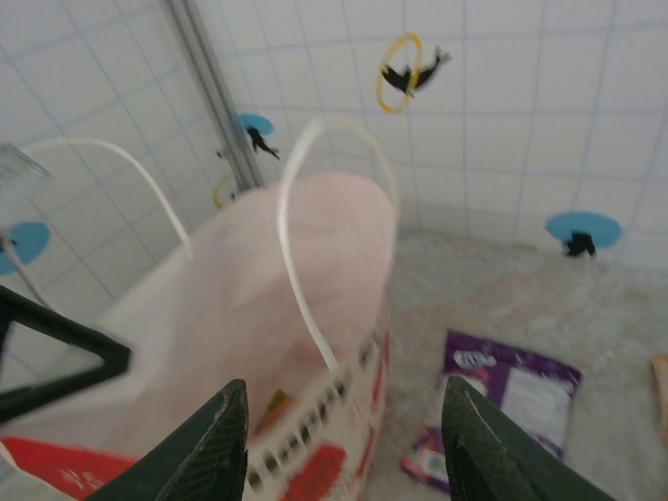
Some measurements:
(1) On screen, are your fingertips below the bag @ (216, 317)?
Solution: Yes
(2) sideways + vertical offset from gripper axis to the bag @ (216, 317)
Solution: 0.103 m to the left, then 0.121 m down
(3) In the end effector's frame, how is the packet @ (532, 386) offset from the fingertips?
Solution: 0.185 m to the right, then 0.220 m down, then 0.231 m forward
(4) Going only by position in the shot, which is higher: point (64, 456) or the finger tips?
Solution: The finger tips
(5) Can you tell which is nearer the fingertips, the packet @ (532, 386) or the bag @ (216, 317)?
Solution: The bag
